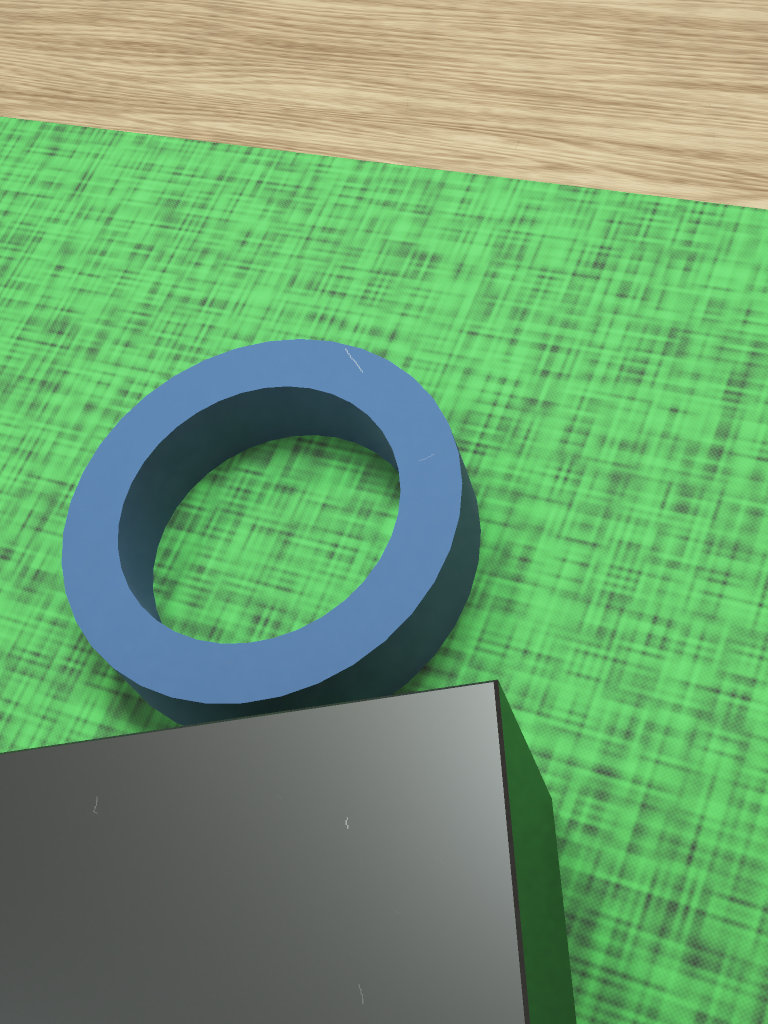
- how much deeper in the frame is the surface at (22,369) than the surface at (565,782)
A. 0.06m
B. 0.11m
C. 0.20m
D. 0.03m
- B. 0.11m
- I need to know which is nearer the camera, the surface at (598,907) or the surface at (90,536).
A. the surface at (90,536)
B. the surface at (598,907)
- B. the surface at (598,907)
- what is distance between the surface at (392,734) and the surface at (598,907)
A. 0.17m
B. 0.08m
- B. 0.08m
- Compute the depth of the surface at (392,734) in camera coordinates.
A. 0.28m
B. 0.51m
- A. 0.28m
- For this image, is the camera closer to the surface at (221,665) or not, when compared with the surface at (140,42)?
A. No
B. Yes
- B. Yes
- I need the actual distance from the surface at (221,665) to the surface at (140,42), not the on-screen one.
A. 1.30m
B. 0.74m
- A. 1.30m
